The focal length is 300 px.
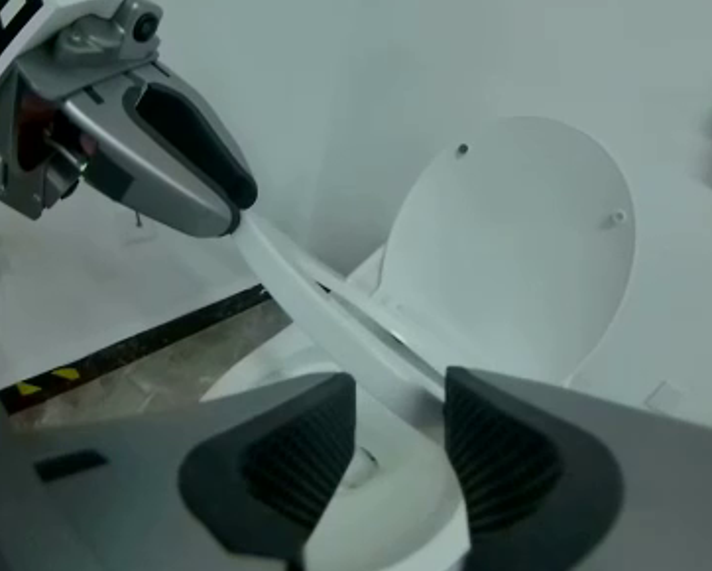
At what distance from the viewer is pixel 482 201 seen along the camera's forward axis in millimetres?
415

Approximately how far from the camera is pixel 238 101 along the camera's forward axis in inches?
25.73

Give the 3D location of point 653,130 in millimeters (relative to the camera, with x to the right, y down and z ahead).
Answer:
(621, -295, 379)

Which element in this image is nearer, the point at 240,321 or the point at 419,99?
the point at 419,99

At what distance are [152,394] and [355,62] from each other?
3.589ft

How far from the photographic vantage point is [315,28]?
0.65 metres

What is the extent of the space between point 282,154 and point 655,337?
3.849 feet

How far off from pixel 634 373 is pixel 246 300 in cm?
121.1

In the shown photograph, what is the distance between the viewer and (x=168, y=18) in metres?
0.40

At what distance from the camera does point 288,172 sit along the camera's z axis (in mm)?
927

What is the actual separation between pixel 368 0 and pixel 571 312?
0.98 metres

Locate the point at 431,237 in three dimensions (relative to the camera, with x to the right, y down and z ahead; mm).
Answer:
(127, -79, 480)

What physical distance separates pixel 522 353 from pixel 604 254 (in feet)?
0.60

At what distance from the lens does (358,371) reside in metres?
0.13

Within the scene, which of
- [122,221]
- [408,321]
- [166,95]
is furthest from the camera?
[122,221]

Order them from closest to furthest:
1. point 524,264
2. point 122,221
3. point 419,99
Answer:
point 524,264
point 122,221
point 419,99

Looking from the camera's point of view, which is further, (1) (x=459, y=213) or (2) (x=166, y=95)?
(1) (x=459, y=213)

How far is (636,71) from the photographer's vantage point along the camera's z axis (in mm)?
348

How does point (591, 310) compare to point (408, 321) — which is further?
point (408, 321)

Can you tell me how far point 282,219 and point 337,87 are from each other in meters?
0.49

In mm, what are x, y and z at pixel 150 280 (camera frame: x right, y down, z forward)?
(-545, 5, 727)

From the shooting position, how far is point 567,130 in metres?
0.31

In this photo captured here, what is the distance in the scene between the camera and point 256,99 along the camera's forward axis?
0.69 metres
